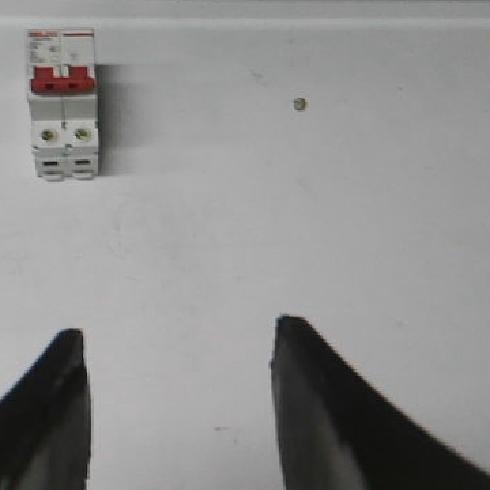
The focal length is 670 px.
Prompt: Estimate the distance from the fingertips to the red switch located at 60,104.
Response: 24.9 centimetres

